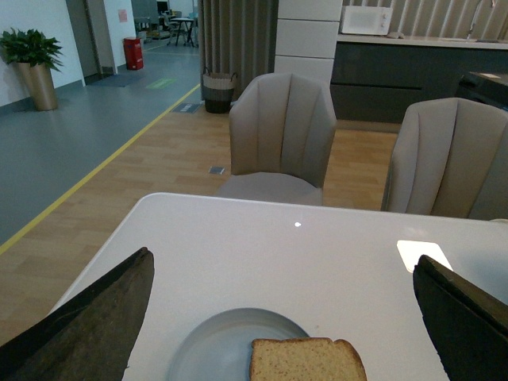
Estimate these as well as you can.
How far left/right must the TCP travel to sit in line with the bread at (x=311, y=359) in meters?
0.06 right
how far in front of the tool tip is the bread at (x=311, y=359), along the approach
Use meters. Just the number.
0.16
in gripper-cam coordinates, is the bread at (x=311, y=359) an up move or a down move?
down
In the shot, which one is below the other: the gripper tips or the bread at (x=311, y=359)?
the bread at (x=311, y=359)
